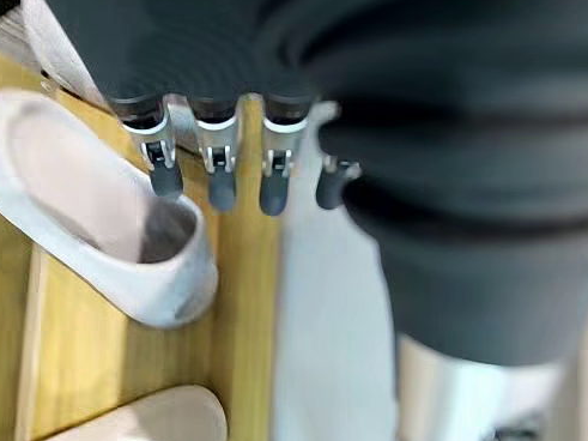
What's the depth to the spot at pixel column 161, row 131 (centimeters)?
Approximately 13.7 centimeters.

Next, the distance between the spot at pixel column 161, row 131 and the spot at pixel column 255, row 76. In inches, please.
Approximately 2.7 inches.

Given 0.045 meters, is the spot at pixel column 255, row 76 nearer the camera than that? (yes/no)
No.

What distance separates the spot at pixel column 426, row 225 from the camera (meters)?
Approximately 0.058 meters.

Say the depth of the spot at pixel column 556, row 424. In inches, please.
Approximately 11.2 inches.

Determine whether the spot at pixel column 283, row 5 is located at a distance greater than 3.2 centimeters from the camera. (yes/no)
Yes.

